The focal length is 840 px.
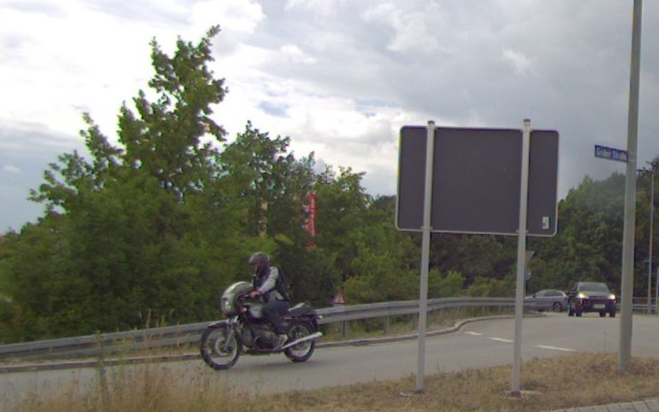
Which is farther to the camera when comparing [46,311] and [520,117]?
[46,311]

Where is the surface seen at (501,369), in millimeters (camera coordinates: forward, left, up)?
(10154, -2122, -1944)

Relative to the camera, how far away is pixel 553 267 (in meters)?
65.6

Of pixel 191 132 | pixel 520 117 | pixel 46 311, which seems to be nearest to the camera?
pixel 520 117

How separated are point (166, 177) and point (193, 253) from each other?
2.78m

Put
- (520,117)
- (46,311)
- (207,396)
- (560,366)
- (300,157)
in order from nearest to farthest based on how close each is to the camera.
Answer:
(207,396), (520,117), (560,366), (46,311), (300,157)

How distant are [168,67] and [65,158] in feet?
14.5

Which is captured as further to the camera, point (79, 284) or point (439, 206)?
point (79, 284)

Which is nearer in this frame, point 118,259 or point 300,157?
point 118,259

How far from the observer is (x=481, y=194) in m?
8.87

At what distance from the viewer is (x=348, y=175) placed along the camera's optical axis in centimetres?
6442

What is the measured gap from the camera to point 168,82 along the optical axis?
30.3 meters

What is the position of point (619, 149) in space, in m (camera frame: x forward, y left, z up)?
(10.54, -3.78, 0.73)

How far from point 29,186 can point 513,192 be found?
2350 cm

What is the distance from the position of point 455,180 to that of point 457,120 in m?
0.61

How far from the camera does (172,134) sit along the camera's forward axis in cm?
2861

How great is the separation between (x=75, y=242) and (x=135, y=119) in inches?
222

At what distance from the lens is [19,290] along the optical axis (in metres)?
25.4

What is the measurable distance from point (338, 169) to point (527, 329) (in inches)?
1853

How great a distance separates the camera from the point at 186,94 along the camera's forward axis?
27633 mm

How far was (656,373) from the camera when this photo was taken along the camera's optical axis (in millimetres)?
9373

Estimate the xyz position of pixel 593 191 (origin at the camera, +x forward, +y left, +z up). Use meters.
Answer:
(66.92, -21.72, 1.30)

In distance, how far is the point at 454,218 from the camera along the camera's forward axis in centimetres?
893
